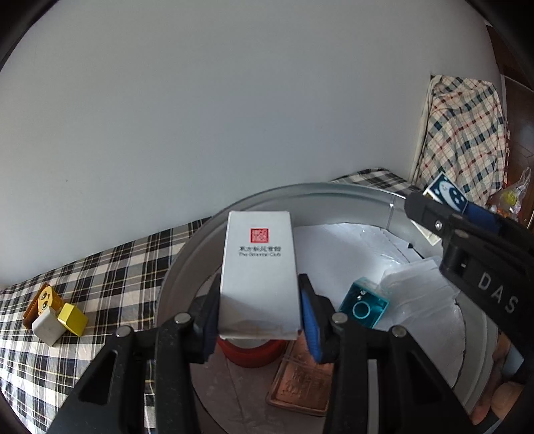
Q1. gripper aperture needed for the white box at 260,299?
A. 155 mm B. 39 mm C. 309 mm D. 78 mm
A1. B

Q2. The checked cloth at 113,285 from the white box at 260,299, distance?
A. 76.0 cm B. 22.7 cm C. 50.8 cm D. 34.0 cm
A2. B

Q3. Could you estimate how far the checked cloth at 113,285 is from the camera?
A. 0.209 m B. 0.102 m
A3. A

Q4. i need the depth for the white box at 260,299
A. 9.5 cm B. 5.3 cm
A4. A

